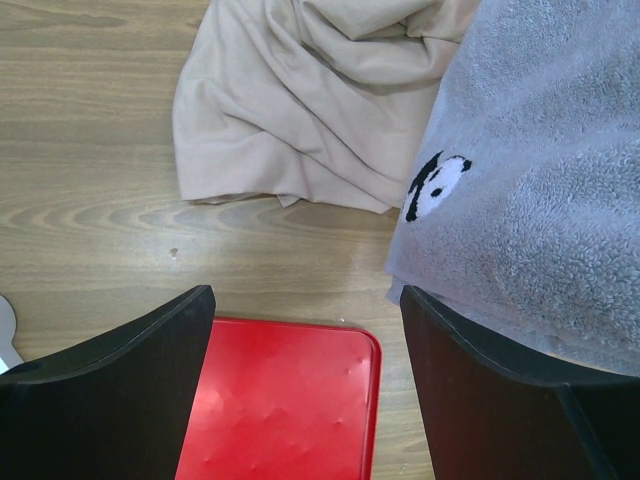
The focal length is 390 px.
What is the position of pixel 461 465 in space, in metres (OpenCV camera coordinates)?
(0.032, 0.050, 0.088)

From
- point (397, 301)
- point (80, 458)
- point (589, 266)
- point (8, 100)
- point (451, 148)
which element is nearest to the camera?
point (80, 458)

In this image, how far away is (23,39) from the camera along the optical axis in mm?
308

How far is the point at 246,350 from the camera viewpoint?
0.331 metres

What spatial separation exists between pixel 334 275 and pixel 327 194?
72 millimetres

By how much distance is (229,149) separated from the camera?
307 millimetres

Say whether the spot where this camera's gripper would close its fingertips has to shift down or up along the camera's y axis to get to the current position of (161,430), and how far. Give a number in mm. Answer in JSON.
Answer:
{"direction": "down", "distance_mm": 30}

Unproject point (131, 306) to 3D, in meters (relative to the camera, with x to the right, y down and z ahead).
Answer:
(-0.156, 0.050, 0.317)

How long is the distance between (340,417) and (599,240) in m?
0.293

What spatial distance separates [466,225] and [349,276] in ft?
0.666

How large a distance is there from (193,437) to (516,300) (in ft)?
0.956

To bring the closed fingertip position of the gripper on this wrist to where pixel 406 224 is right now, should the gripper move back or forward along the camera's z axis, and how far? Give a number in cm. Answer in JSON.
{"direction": "forward", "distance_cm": 8.0}

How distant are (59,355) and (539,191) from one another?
140 millimetres

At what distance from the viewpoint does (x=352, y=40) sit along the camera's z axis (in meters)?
0.304

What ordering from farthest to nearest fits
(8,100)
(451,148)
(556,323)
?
(8,100) > (451,148) > (556,323)

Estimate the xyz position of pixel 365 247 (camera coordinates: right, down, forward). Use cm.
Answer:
(3.9, 0.2, 35.5)

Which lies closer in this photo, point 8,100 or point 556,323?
point 556,323

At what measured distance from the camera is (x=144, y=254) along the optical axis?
320mm

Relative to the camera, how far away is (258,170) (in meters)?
0.309

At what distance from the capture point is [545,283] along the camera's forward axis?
0.114 m

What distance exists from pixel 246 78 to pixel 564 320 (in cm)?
29.1

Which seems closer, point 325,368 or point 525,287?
point 525,287

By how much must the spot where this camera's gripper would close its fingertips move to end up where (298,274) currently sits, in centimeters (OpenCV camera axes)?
(-1.5, 0.7, 19.4)

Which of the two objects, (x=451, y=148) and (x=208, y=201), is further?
(x=208, y=201)

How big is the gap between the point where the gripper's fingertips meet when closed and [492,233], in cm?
7.1

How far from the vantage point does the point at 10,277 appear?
0.991 feet

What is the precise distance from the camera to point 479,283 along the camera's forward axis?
15.3cm
